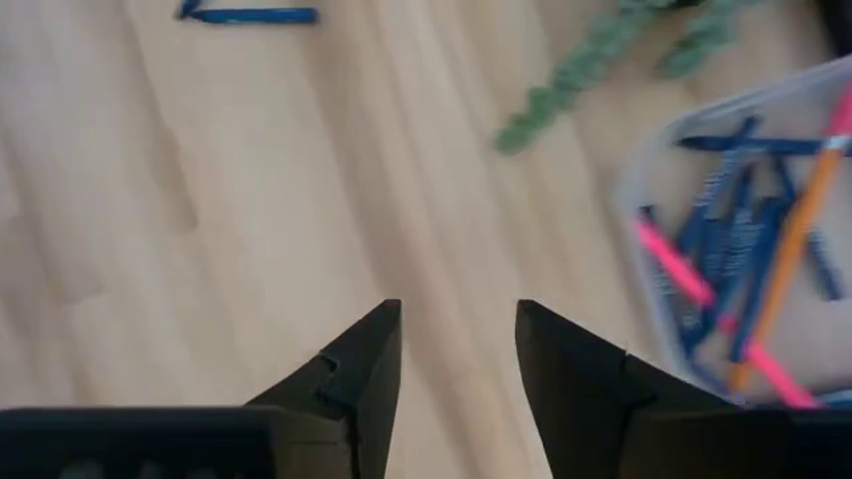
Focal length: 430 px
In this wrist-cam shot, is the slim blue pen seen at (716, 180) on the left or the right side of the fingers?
Right.

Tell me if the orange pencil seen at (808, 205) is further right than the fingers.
Yes.

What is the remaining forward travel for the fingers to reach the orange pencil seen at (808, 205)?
0.113 m.

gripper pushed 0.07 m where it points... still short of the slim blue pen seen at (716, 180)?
Yes.

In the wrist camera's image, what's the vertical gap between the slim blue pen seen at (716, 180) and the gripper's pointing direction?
0.004 m up.

